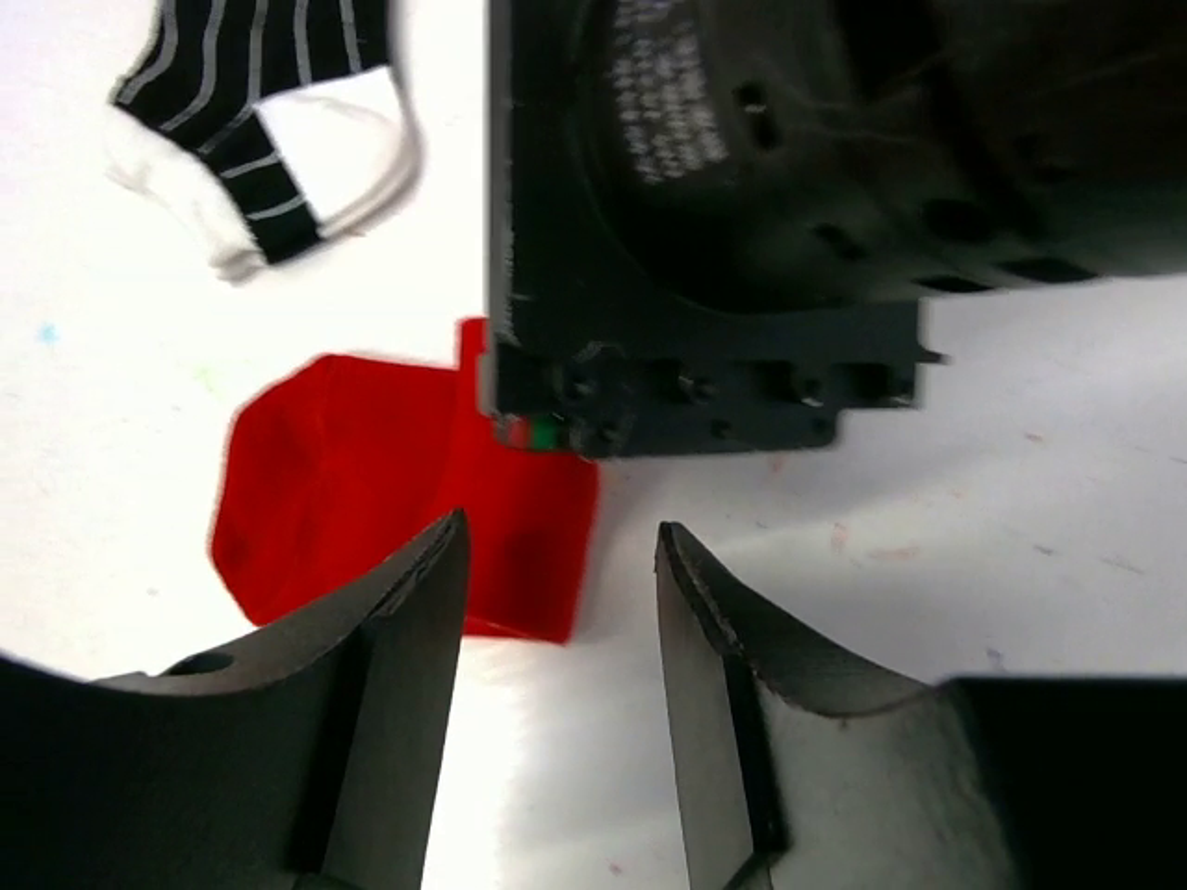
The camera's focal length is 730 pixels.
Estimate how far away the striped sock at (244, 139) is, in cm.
23.0
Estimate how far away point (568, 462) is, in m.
0.199
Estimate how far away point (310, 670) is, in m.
0.072
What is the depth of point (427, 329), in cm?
22.2
